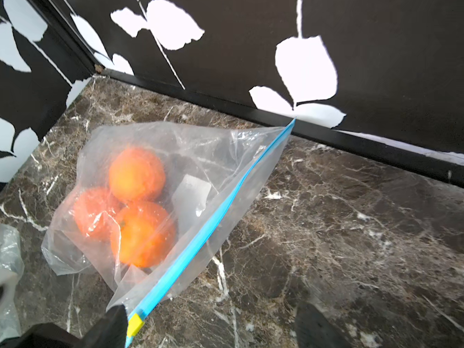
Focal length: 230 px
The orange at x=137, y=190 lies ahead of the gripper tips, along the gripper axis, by two hundred twenty-five millimetres.
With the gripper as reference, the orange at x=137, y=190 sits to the left.
